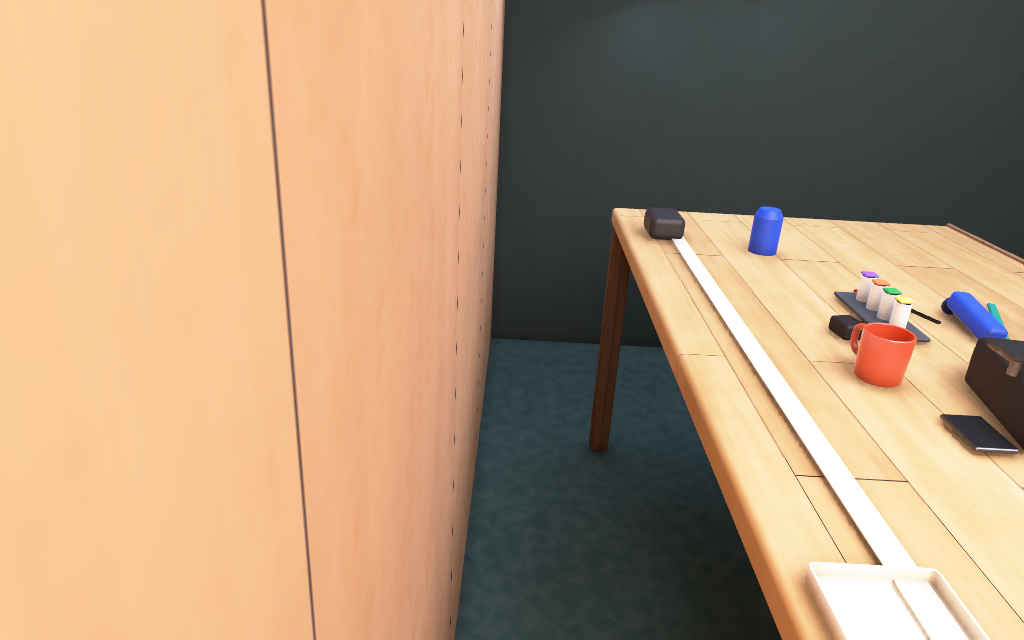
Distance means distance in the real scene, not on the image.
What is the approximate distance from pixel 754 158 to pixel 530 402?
4.278 feet

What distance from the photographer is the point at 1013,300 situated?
4.933 ft

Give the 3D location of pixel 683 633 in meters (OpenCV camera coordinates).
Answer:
(0.401, 0.733, 1.642)

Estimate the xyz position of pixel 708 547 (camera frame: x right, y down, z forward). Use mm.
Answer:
(537, 622, 1918)

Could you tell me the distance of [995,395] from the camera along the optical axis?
1020 mm

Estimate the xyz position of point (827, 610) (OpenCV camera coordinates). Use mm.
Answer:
(290, 267, 645)

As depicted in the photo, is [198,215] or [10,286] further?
[198,215]

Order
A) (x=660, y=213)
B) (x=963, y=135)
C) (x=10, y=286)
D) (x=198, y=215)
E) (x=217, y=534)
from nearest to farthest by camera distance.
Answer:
(x=10, y=286) → (x=198, y=215) → (x=217, y=534) → (x=660, y=213) → (x=963, y=135)

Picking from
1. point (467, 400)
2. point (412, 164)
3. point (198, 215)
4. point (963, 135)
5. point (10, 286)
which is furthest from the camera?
point (963, 135)

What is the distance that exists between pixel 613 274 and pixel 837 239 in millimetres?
609

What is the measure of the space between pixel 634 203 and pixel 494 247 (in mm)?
600

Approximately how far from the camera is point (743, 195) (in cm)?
282.2

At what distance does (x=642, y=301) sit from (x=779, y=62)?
1.060m

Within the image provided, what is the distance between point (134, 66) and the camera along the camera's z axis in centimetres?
16.3

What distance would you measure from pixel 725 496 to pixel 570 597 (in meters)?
0.972

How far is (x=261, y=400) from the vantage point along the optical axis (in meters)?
0.259

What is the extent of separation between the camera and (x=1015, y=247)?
2.881 meters

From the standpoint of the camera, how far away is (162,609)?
7.53 inches

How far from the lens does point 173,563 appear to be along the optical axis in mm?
196

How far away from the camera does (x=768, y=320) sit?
1328mm

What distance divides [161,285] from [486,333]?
93.25 inches

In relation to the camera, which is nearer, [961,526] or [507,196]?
[961,526]
